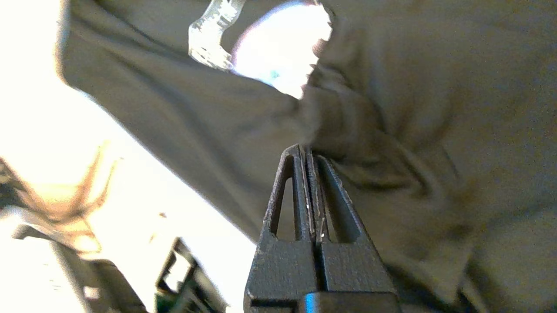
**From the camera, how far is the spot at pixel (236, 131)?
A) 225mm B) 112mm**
A)

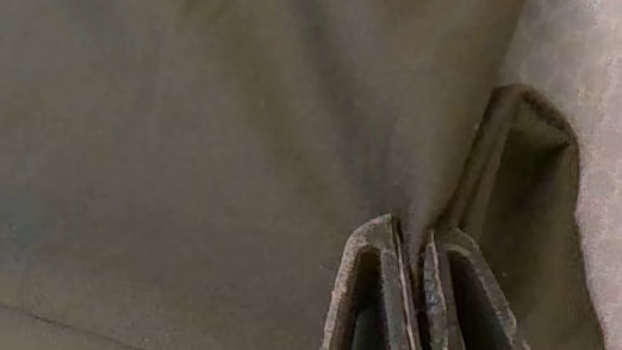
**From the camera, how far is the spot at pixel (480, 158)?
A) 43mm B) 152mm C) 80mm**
B)

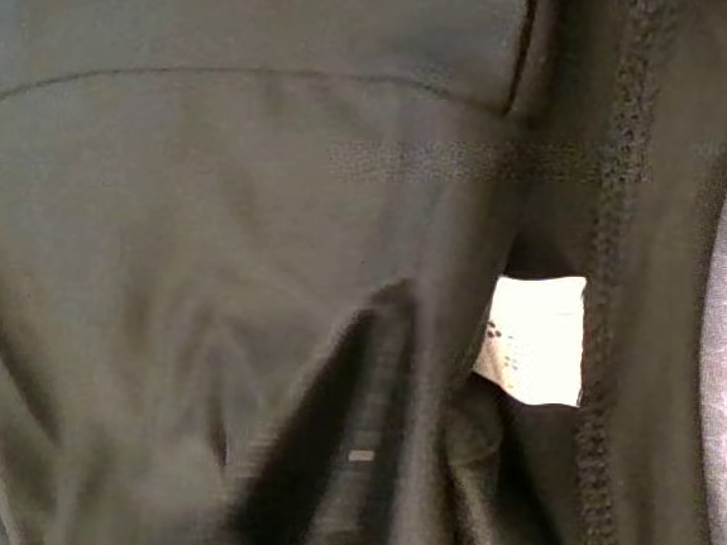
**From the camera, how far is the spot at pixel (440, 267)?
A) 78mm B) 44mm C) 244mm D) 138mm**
D)

